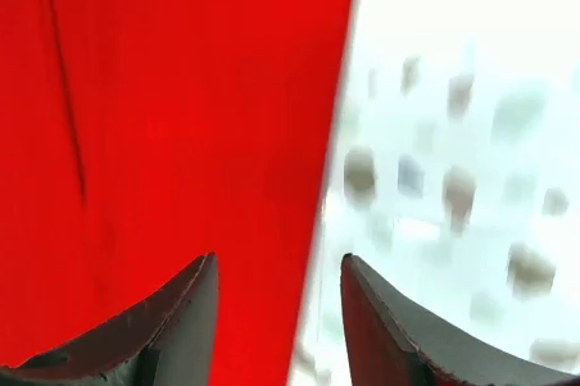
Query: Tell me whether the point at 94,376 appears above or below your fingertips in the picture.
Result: below
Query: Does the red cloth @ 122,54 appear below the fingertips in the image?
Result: no
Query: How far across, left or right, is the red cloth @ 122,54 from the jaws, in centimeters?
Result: 7.1cm to the left
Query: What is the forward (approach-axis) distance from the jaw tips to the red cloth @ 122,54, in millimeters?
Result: 116mm
